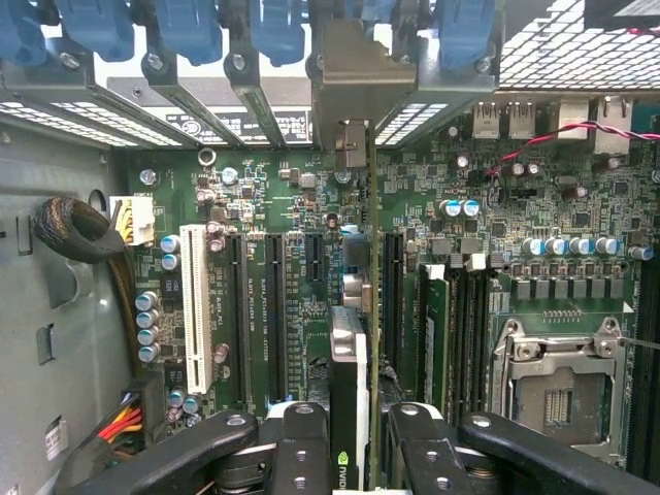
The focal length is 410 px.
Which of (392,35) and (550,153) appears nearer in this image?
(392,35)

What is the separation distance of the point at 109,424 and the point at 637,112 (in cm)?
29.6

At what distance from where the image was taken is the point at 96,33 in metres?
0.087

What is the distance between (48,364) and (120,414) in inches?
1.79

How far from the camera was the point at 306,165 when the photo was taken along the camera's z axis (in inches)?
8.28

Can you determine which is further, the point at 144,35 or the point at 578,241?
the point at 578,241

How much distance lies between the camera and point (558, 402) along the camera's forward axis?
0.227 metres

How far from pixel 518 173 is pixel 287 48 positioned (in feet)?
0.495

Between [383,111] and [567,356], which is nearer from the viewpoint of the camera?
[383,111]

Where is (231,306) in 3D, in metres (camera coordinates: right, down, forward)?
(-0.051, 0.029, 0.213)

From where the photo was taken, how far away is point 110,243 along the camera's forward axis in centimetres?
16.6

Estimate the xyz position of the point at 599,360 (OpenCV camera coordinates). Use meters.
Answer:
(0.149, 0.060, 0.221)

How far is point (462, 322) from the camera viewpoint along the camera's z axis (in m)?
0.217

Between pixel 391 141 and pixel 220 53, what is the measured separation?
0.359ft

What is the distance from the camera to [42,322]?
154mm

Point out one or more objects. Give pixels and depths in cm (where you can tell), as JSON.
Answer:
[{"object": "gpu", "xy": [349, 360]}, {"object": "motherboard", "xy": [259, 196], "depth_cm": 21.1}]

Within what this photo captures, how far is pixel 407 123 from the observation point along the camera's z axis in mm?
146

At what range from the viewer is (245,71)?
10.0cm
